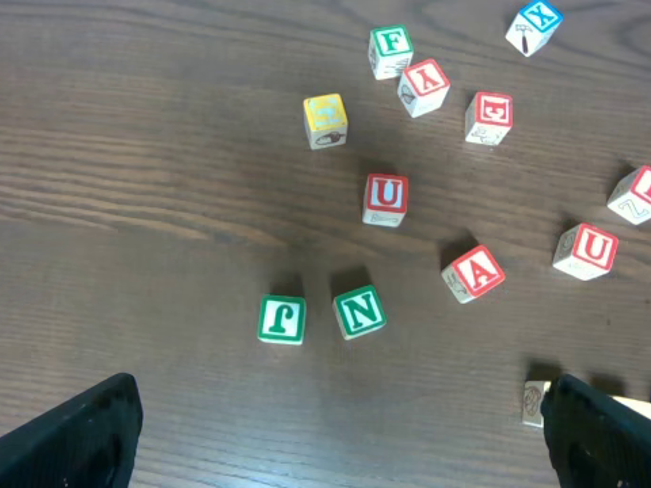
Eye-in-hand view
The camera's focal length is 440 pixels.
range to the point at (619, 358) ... 0.326 meters
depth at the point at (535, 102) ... 0.392 meters
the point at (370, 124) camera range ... 0.382 meters
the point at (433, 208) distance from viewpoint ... 0.360 meters
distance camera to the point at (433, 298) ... 0.338 meters
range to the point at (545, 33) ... 0.379 meters
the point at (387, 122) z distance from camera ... 0.383 meters
